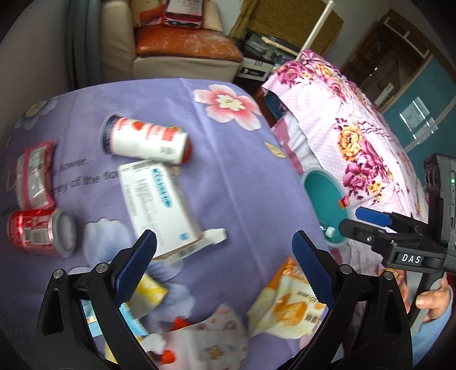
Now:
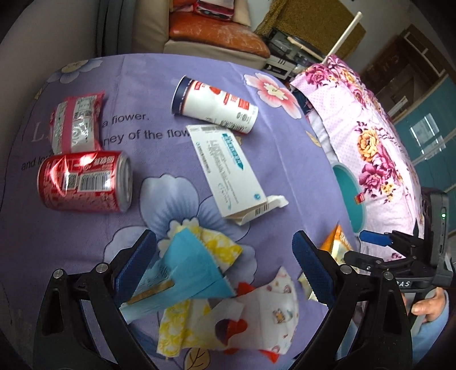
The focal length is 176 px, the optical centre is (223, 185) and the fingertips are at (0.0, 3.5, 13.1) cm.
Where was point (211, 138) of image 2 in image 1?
[140, 177]
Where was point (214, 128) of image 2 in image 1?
[145, 164]
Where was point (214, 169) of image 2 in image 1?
[140, 211]
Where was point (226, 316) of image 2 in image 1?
[153, 349]
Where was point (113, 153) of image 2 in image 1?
[49, 211]
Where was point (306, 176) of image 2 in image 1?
[261, 197]
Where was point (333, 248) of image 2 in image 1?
[280, 285]
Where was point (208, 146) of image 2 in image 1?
[136, 186]
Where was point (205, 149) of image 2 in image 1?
[133, 191]
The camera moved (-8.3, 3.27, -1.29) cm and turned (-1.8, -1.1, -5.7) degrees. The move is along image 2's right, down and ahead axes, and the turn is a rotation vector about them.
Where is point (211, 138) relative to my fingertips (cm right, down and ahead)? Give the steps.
Same point in image 1: (140, 177)
Lens distortion: too large to triangulate
Depth ≈ 21.7 cm
Right of the camera ≈ -1.5 cm
Down from the camera ≈ -6.0 cm
From the fingertips = (right, down, depth) − fingertips = (-1.5, -6.0, 21.7) − (0.0, 3.5, 13.1) = (-1.5, -9.5, 8.6) cm
Would the fingertips close on that exact spot? no
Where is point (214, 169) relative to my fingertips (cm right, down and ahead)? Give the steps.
Same point in image 1: (140, 211)
Lens distortion: too large to triangulate
Depth ≈ 19.8 cm
Right of the camera = (x − centre x) × depth / focal length = (214 − 223) × 19.8 / 176 = -1.0 cm
Down from the camera = (y − centre y) × depth / focal length = (169 − 185) × 19.8 / 176 = -1.8 cm
From the fingertips = (right, down, depth) − fingertips = (-1.0, -1.8, 19.8) − (0.0, 3.5, 13.1) = (-1.0, -5.3, 6.7) cm
Would the fingertips close on that exact spot? no
